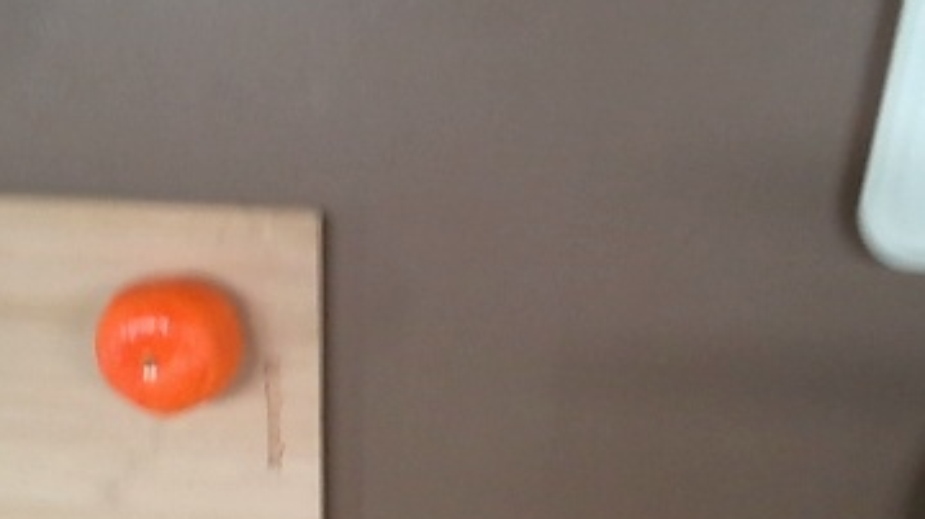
What's the actual width across the orange at (170, 348), in inches?
=> ~3.0 inches
Tell me the distance from the camera to the orange at (170, 348). Give it in inches.
=> ~20.1 inches
